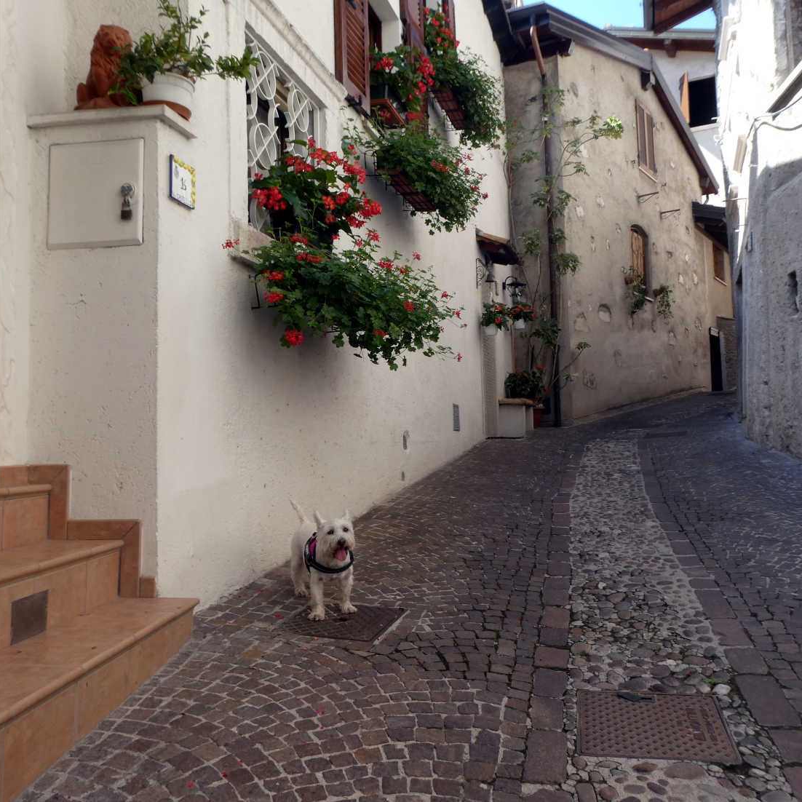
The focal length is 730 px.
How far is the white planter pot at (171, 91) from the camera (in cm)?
390.0
